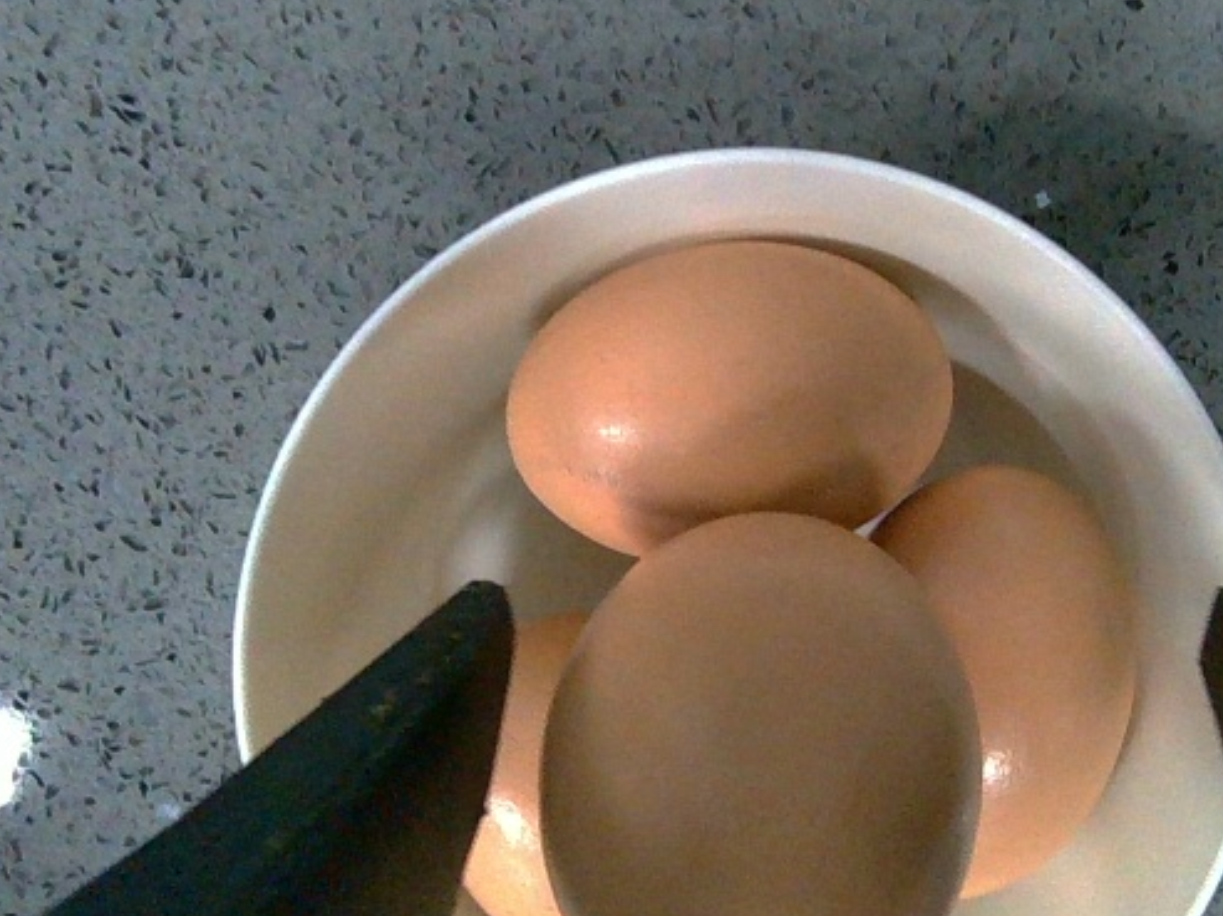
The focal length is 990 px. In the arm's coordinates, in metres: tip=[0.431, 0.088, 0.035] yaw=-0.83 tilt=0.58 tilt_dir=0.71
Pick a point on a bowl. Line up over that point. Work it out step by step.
Bowl: pixel (398, 502)
Spot straight below the gripper: (837, 613)
Gap right in the picture ≈ -0.056 m
Gap up in the picture ≈ 0.009 m
Picture right, in the arm's axes = (cos(yaw), sin(yaw)) = (cos(-0.83), sin(-0.83)) = (0.675, -0.738)
Picture up, in the arm's axes = (-sin(yaw), cos(yaw)) = (0.738, 0.675)
Move = gap right × picture right + gap up × picture up = -0.056 × (0.675, -0.738) + 0.009 × (0.738, 0.675) = (-0.031, 0.047) m
Target = tip + move = (0.431, 0.088) + (-0.031, 0.047) = (0.400, 0.135) m
Length of the move = √((-0.031)² + 0.047²) = 0.056 m
Lined up before moving (within 0.02 m)? 0.056 ≥ 0.02, so no
